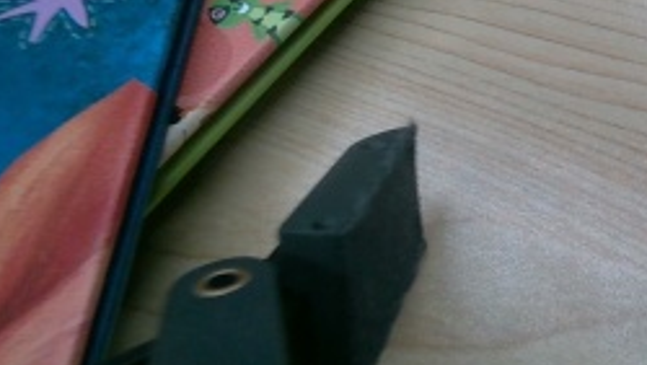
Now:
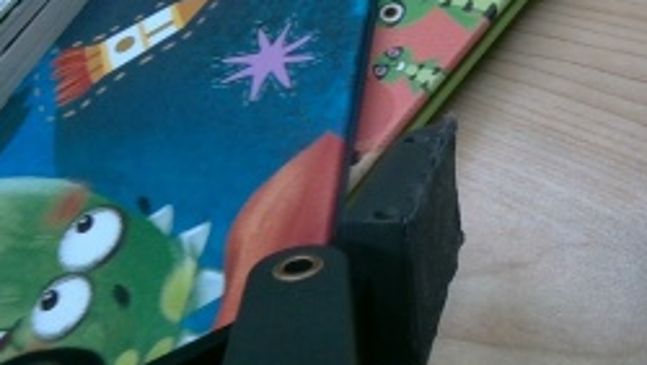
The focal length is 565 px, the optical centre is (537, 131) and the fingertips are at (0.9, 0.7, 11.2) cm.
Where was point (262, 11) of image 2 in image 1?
out of view
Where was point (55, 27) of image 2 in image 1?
out of view
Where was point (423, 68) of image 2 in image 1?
[271, 11]
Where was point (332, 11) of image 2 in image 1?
out of view
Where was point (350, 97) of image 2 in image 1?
[168, 39]
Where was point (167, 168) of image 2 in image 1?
out of view
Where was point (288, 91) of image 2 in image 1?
[83, 32]
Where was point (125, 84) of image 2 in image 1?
out of view
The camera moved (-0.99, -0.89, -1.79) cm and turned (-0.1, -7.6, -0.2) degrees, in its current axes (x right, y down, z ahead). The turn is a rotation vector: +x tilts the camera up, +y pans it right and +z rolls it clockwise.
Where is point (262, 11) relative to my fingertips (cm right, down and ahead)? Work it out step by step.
Match in image 1: out of view, so can't triangulate
Depth ≈ 13.6 cm
Right of the camera = (x − centre x) × depth / focal length = (262 − 537) × 13.6 / 565 = -6.6 cm
Down from the camera = (y − centre y) × depth / focal length = (11 − 131) × 13.6 / 565 = -2.9 cm
From the fingertips = (right, down, depth) − fingertips = (-6.6, -2.9, 13.6) − (0.9, 0.7, 11.2) = (-7.5, -3.6, 2.4) cm
Between the fingers? no
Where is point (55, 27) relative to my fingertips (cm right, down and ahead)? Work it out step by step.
Match in image 1: out of view, so can't triangulate
Depth ≈ 14.0 cm
Right of the camera ≈ -12.1 cm
Down from the camera ≈ -2.6 cm
From the fingertips = (right, down, depth) − fingertips = (-12.1, -2.6, 14.0) − (0.9, 0.7, 11.2) = (-13.0, -3.3, 2.8) cm
Between the fingers? no
